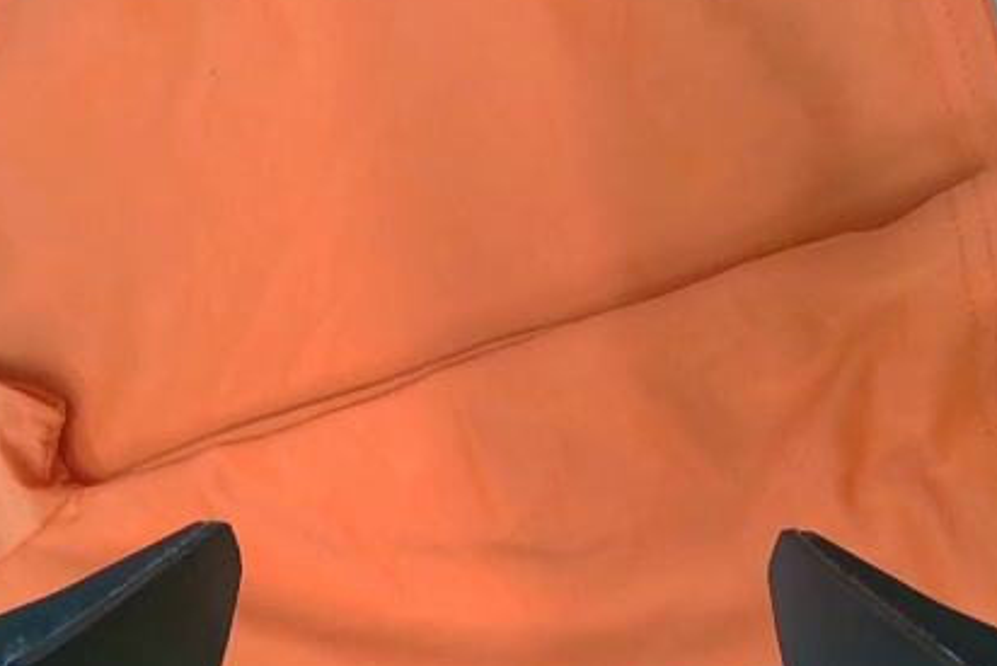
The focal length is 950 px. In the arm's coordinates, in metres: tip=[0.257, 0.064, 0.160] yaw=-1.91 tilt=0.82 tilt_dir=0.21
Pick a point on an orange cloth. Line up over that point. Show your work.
Orange cloth: pixel (523, 228)
Spot straight below the gripper: (745, 405)
Error right in the image ≈ -0.071 m
Error up in the image ≈ 0.049 m
Image right, in the arm's axes = (cos(yaw), sin(yaw)) = (cos(-1.91), sin(-1.91)) = (-0.333, -0.943)
Image up, in the arm's axes = (-sin(yaw), cos(yaw)) = (0.943, -0.333)
Move = error right × image right + error up × image up = -0.071 × (-0.333, -0.943) + 0.049 × (0.943, -0.333) = (0.070, 0.051) m
Goal = tip + move = (0.257, 0.064) + (0.070, 0.051) = (0.327, 0.115) m
Distance to move = √(0.070² + 0.051²) = 0.087 m
Lined up before moving (within 0.02 m)? 0.087 ≥ 0.02, so no
